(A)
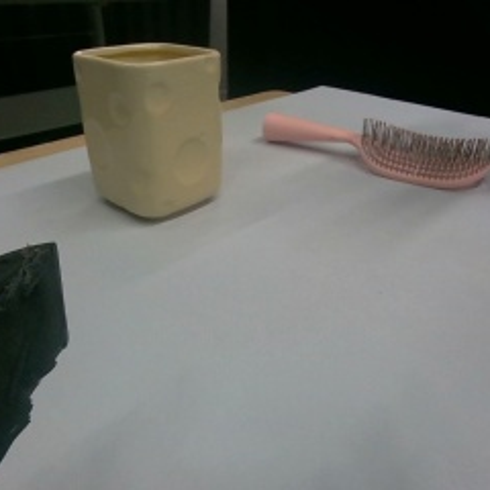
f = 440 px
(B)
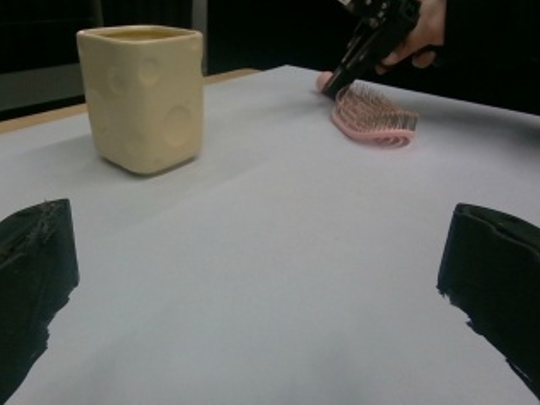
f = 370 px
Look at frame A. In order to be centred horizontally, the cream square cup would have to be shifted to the right.
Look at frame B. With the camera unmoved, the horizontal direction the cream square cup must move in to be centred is right.
